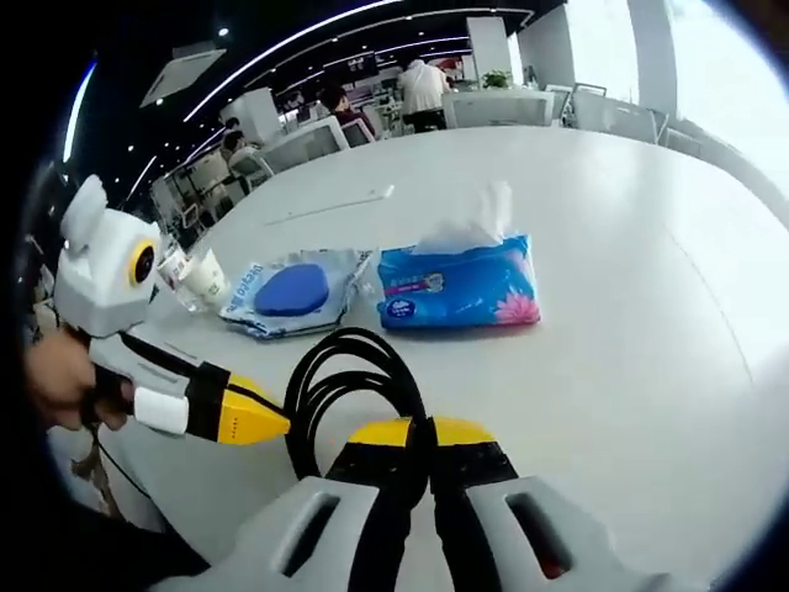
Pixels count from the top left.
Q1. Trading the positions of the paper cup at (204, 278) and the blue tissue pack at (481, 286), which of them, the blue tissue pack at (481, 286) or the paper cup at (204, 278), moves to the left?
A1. the blue tissue pack

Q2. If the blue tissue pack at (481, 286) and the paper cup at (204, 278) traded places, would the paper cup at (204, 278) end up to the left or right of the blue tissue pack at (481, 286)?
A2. right

